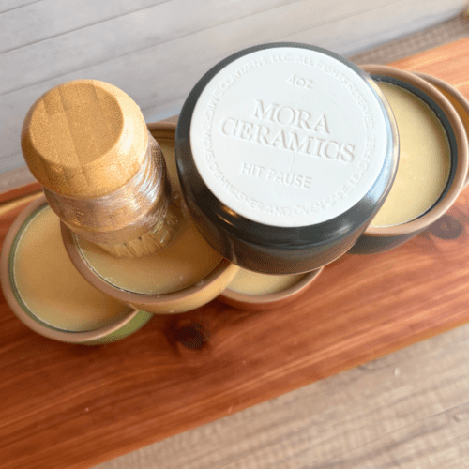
the ceramic ramekin at (285, 157) camera depth: 27.1 cm
the bamboo dish brush camera depth: 24.0 cm
the small ceramic dish at (158, 268) camera depth: 31.9 cm
the cream colored soap bar at (158, 264) camera depth: 32.0 cm
the tan glazed ceramic dish at (156, 299) camera depth: 30.6 cm
the wooden brush handle camera depth: 24.0 cm
